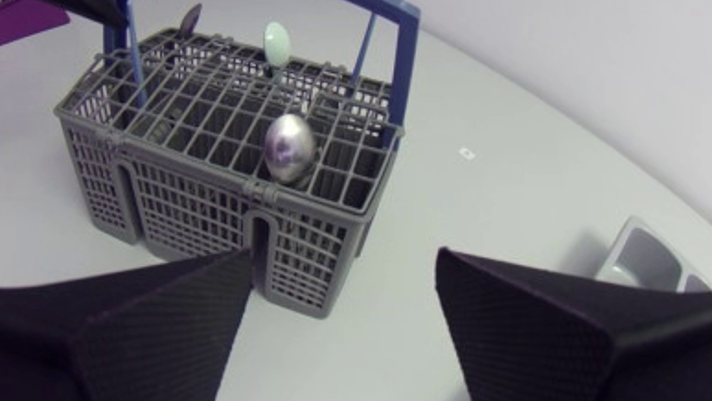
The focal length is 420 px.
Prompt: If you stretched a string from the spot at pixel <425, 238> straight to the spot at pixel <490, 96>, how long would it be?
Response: 328 mm.

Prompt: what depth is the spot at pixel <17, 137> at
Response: 344 mm.

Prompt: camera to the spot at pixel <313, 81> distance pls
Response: 298 mm.

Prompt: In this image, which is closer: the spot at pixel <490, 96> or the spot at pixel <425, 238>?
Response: The spot at pixel <425, 238>.

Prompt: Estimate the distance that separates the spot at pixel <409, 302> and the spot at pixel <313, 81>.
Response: 187 mm.

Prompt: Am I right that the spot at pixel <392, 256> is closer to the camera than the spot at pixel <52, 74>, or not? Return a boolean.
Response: True

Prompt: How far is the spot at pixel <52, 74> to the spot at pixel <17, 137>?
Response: 135 mm.

